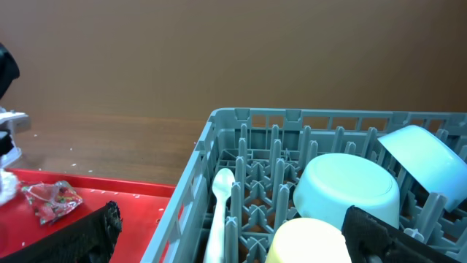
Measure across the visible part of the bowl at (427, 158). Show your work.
Real span ≈ 5.1 cm
Edges: (413, 177), (445, 145)
Span in the image = √((445 - 413)² + (177 - 145)²) = 45 px
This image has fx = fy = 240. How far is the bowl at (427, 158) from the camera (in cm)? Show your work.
Distance from the camera = focal length × real span / span in the image = 240 × 5.1 / 45 = 27.2 cm
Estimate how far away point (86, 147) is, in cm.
53.6
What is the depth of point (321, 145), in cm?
43.8
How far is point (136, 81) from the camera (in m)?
0.649
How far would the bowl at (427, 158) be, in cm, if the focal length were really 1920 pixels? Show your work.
Distance from the camera = focal length × real span / span in the image = 1920 × 5.1 / 45 = 217.6 cm
